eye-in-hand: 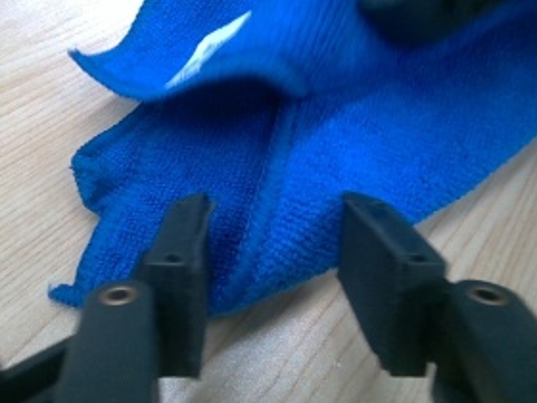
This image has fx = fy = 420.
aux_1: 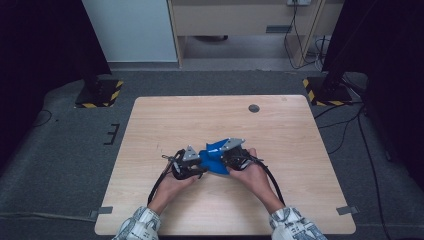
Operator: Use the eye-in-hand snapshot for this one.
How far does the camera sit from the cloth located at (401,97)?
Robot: 13.2 cm
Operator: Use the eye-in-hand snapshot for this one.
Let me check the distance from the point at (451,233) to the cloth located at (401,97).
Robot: 4.6 cm
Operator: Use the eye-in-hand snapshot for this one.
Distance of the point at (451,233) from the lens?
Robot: 13.6 cm
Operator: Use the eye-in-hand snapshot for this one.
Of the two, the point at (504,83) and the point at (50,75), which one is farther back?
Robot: the point at (50,75)
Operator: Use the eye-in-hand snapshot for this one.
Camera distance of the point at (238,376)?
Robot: 10.8 cm
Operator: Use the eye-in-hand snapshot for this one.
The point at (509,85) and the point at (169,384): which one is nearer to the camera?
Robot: the point at (169,384)
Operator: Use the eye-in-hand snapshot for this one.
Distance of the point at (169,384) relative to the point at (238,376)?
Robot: 1.8 cm
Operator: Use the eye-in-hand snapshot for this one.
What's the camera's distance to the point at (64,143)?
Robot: 14.2 cm
